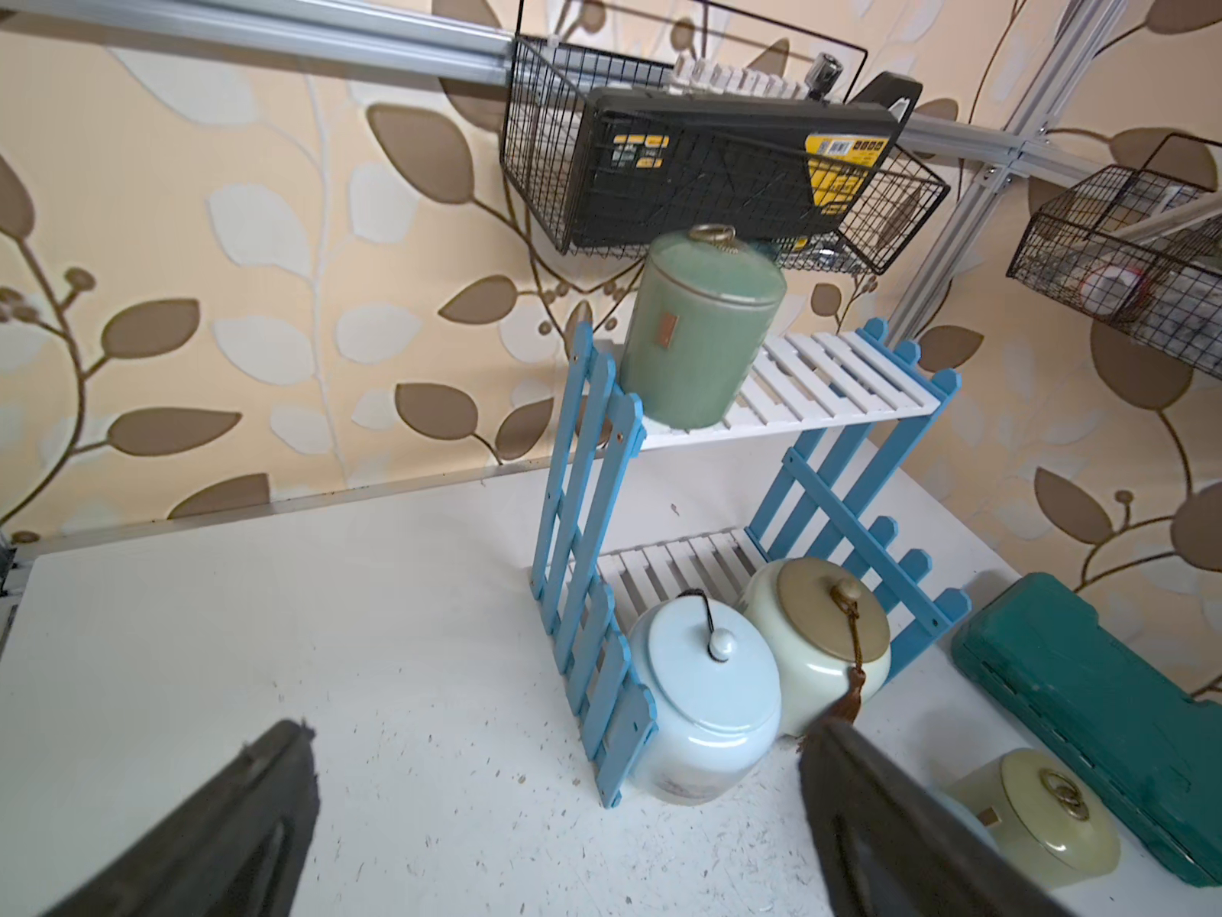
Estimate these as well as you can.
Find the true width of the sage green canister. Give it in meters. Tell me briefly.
0.073 metres
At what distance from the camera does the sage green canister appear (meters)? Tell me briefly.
Approximately 0.263 metres.
